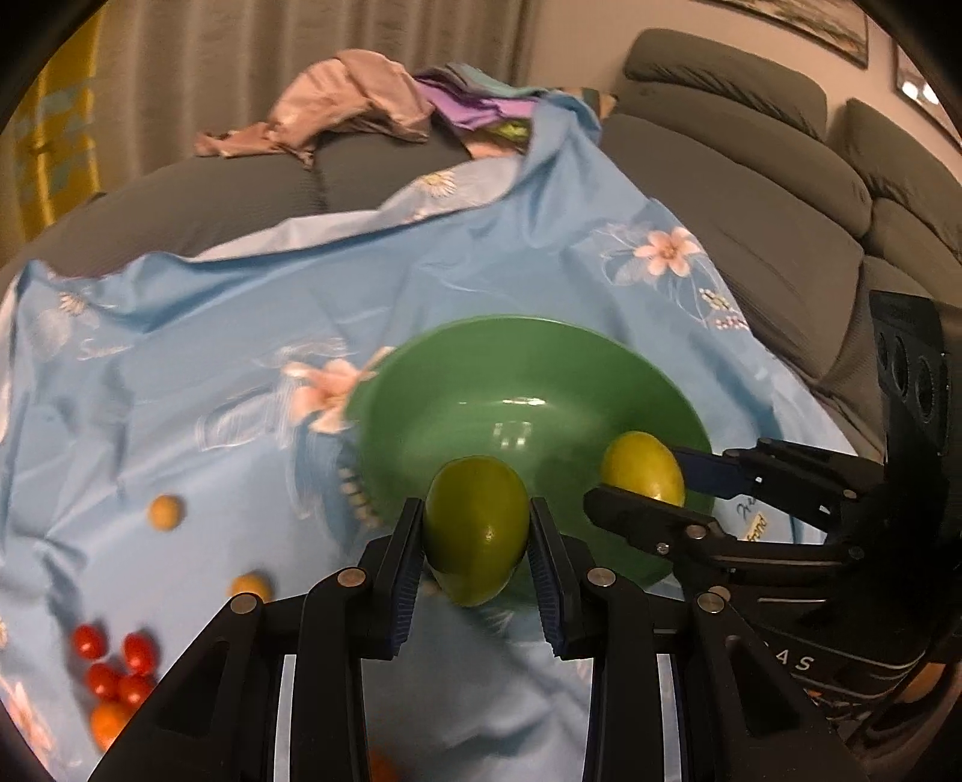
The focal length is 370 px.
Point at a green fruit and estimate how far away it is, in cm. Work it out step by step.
Position in the image: (475, 530)
Opposite edges: (423, 529), (529, 533)
Span in pixels = sqrt((529 - 423)^2 + (533 - 529)^2) = 106 px
Actual span ≈ 3.0 cm
Distance from the camera = focal length * actual span / span in pixels = 370 * 3.0 / 106 = 10.5 cm
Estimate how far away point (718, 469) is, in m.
0.138
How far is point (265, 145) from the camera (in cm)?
37.2
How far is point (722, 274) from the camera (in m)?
0.515
